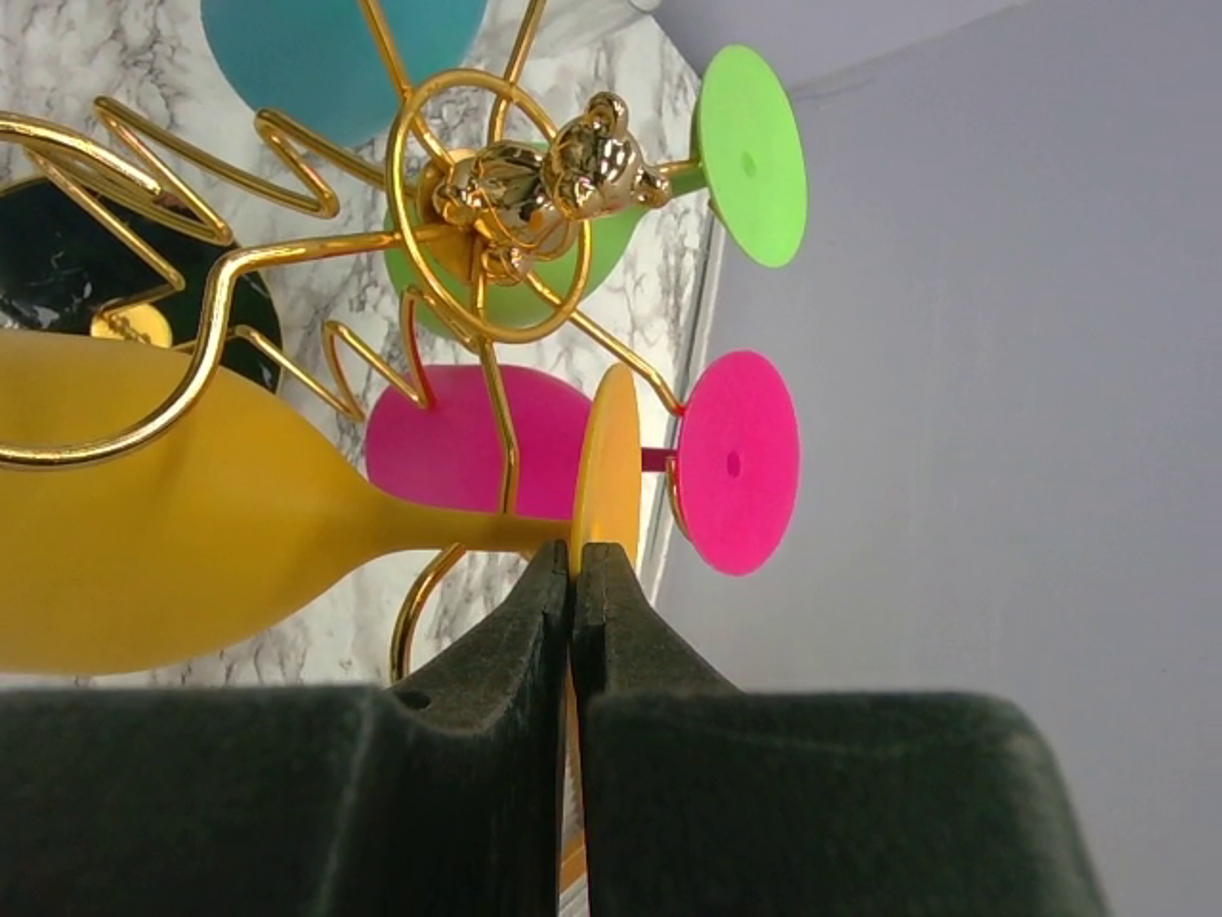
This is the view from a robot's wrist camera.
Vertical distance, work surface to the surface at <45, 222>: 0.02 m
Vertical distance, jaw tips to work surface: 0.33 m
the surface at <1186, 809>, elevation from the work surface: 0.42 m
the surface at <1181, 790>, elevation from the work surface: 0.41 m
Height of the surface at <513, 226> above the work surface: 0.30 m
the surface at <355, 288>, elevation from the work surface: 0.00 m
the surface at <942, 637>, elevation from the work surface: 0.26 m
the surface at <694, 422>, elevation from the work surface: 0.31 m
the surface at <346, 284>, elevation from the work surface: 0.00 m
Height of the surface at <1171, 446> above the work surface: 0.41 m
